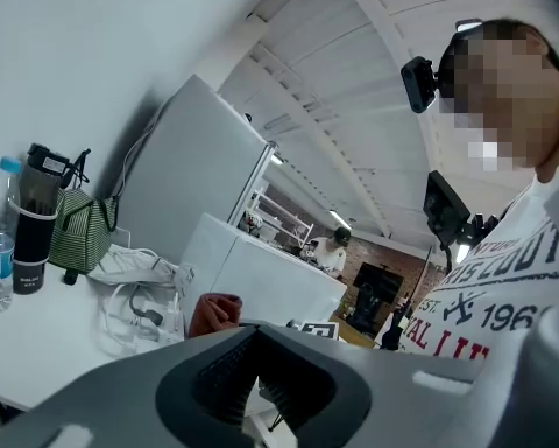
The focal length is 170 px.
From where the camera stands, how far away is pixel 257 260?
322 mm

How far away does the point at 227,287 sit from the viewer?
29.7 centimetres

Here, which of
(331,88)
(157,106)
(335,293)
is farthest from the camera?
(331,88)

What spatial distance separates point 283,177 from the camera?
4671 millimetres

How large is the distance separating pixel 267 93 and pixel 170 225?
2.365m

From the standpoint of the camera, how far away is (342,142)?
8.890 feet

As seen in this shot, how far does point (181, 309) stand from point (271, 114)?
3.170 meters

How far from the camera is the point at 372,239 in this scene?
4.430 meters

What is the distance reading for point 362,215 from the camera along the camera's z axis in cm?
435.0

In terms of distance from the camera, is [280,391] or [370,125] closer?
[280,391]

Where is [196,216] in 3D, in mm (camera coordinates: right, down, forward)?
(-372, -40, 735)

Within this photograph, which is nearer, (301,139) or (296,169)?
(301,139)

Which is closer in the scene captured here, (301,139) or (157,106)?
(157,106)

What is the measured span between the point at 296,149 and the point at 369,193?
1808 mm

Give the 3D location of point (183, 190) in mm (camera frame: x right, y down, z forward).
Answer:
(-395, -147, 664)

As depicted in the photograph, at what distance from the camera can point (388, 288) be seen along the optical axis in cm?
378.1

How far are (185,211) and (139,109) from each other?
49.9cm

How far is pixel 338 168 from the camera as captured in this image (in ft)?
10.310

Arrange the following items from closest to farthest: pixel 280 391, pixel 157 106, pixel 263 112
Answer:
pixel 280 391
pixel 157 106
pixel 263 112

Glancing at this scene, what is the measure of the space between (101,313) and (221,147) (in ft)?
2.458

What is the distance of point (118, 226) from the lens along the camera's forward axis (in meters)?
0.490

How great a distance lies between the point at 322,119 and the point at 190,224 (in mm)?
2517

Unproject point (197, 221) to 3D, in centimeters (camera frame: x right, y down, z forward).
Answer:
(-37.1, -1.9, 74.5)
